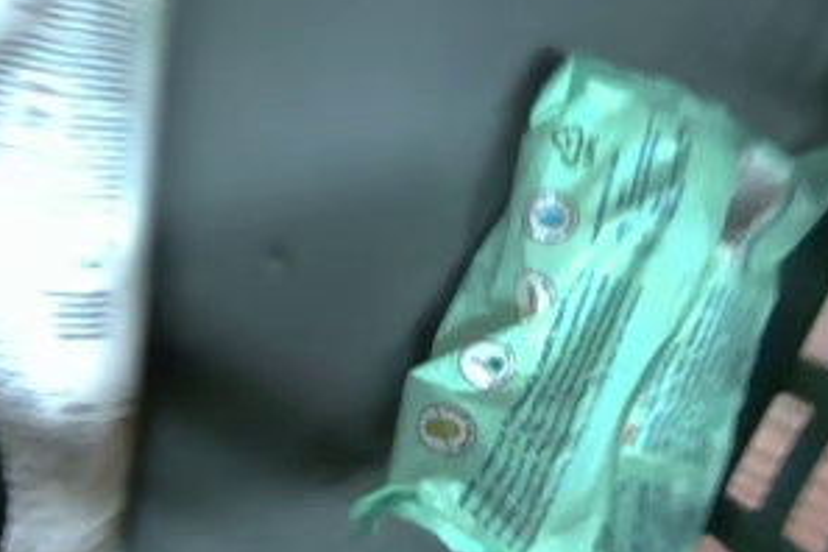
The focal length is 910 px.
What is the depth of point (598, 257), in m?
0.187
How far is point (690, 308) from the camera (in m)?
0.195
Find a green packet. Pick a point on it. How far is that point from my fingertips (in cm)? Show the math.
Where the fingertips would meet: at (434, 469), depth ≈ 9.5 cm
Green packet: at (570, 400), depth ≈ 18.6 cm
Forward = object depth - fingertip depth = 18.6 - 9.5 = 9.1 cm
Right of the fingertips ≈ 2.7 cm
Down from the fingertips ≈ 1.8 cm
Straight-line distance = √(forward² + right² + down²) = √(9.1² + 2.7² + 1.8²) = 9.7 cm
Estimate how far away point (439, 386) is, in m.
0.190
